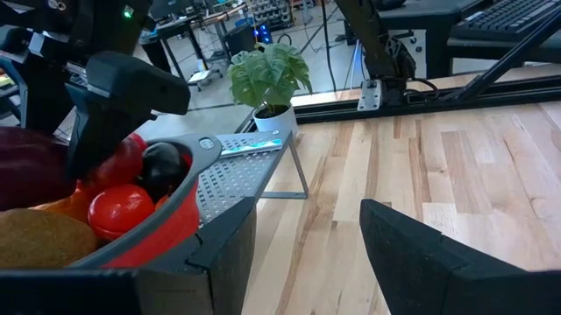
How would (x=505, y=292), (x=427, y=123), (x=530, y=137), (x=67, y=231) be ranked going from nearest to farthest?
(x=505, y=292) < (x=67, y=231) < (x=530, y=137) < (x=427, y=123)

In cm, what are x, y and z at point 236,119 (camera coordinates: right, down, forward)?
(-50.7, -44.1, 308.5)

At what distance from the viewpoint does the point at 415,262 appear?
70 mm

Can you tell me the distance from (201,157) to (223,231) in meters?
0.209

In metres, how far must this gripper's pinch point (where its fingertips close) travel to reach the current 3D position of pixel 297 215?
0.378

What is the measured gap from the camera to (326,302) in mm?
346

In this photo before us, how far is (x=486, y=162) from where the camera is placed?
0.458 meters

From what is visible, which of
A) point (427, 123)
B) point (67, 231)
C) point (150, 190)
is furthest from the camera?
point (427, 123)

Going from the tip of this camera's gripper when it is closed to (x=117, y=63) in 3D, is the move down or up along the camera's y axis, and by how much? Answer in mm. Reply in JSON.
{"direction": "up", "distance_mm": 80}

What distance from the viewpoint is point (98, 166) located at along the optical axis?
0.234 meters

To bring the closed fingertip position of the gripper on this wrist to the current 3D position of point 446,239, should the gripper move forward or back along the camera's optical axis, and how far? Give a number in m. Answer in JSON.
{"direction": "back", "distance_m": 0.037}

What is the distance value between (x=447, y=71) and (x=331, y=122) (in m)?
0.430

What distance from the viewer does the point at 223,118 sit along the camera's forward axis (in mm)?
3198

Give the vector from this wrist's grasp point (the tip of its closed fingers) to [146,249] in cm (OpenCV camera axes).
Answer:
(-12.2, 5.5, 12.2)

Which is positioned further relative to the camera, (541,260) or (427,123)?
(427,123)

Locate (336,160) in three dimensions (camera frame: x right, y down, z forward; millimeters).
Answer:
(107, 1, 575)

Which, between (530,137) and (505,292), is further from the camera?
(530,137)

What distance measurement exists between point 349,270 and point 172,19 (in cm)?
443.4

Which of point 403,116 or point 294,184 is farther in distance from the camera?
point 403,116

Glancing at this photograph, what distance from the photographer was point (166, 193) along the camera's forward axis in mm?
265

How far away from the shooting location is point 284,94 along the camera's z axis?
54.3 centimetres

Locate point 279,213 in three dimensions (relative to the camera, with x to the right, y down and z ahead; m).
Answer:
(-0.007, 0.092, 0.496)

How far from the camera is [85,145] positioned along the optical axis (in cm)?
21.1

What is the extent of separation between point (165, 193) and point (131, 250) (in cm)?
6.4

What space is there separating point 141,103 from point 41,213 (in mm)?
115

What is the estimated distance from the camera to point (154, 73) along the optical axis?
0.187m

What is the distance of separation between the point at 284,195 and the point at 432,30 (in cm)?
66.2
